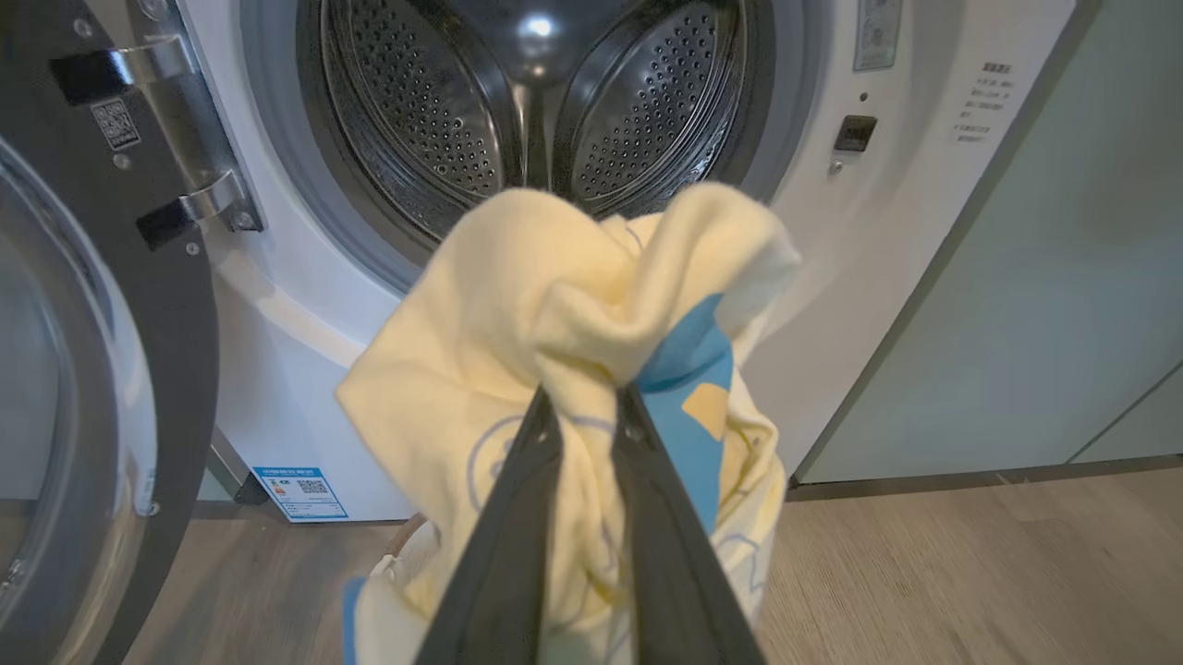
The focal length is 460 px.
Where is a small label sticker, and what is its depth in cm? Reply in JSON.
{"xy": [108, 112], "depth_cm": 19.2}
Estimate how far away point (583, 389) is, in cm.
8.6
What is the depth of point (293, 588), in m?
0.499
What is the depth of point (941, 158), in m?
0.283
